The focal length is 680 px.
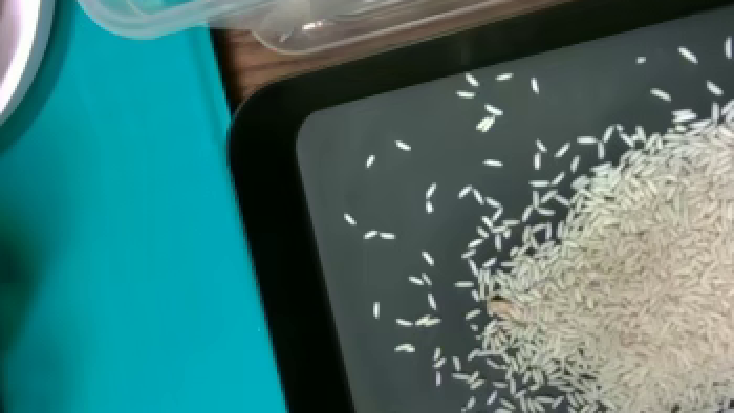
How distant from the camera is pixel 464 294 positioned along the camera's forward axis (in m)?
0.27

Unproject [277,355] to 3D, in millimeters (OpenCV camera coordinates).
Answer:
(-33, 55, 249)

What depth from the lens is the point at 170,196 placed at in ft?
0.97

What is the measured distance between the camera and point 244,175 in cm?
24.9

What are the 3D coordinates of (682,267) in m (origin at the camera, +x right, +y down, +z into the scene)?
(0.110, 0.021, 0.241)

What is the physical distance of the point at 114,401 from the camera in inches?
12.60

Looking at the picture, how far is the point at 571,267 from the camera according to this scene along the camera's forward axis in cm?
25.2

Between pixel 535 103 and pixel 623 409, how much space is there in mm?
118

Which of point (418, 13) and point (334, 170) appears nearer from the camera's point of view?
point (418, 13)

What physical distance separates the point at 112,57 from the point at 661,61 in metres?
0.22

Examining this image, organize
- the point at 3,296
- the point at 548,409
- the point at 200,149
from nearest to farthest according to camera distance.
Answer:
1. the point at 548,409
2. the point at 200,149
3. the point at 3,296

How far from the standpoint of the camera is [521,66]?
0.820 feet

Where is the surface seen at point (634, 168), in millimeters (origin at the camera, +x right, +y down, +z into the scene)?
(93, -13, 243)

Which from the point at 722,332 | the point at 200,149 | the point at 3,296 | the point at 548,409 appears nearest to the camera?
the point at 722,332

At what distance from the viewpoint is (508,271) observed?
0.851 ft

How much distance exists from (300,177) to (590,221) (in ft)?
0.37

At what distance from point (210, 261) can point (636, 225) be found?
0.564 feet

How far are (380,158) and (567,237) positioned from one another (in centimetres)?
7.6

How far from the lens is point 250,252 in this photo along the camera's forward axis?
24.5cm

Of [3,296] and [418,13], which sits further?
[3,296]

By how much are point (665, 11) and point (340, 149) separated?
12.3cm

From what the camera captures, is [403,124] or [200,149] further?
[200,149]

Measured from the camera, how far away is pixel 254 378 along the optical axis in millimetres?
296
